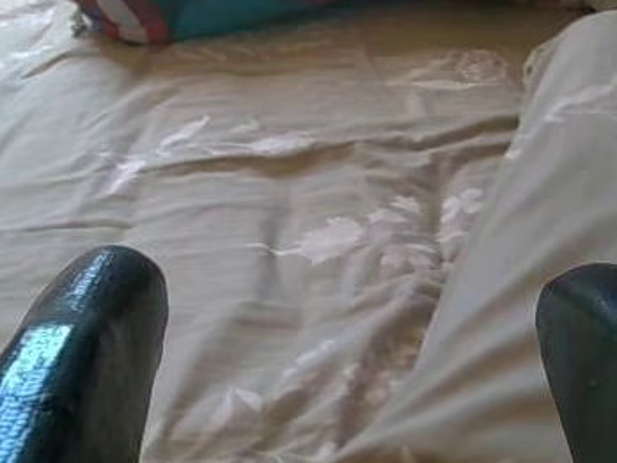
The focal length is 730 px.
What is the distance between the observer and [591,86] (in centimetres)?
58.9

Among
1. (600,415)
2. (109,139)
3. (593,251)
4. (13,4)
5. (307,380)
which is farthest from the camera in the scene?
(13,4)

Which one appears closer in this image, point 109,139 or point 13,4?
point 109,139

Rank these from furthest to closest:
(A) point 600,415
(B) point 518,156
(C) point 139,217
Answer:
(C) point 139,217
(B) point 518,156
(A) point 600,415

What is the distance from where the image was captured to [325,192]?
0.661 m

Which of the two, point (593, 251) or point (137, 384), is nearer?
point (137, 384)

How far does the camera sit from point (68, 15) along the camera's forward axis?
38.65 inches

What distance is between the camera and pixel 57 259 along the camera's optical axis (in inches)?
23.70

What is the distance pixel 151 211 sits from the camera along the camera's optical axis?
64.9 cm

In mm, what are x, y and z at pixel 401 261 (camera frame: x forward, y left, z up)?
(581, -76, -26)

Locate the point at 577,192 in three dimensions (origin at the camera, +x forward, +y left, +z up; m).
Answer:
(0.474, -0.179, 0.025)

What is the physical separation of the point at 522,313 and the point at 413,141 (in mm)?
355

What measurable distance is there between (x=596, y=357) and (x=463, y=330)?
0.309 metres

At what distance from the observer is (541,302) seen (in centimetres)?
10.8

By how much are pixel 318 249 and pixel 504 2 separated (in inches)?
20.21

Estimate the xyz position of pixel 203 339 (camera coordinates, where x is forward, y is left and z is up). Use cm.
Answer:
(51.9, 7.8, -8.1)

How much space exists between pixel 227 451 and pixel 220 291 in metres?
0.152

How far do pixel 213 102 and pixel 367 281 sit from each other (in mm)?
329

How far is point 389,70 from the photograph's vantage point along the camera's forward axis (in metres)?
0.821

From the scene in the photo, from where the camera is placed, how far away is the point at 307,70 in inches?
32.78

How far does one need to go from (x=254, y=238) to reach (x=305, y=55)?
1.073 ft

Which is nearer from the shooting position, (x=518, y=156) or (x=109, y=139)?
(x=518, y=156)

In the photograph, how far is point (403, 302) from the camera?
21.07 inches
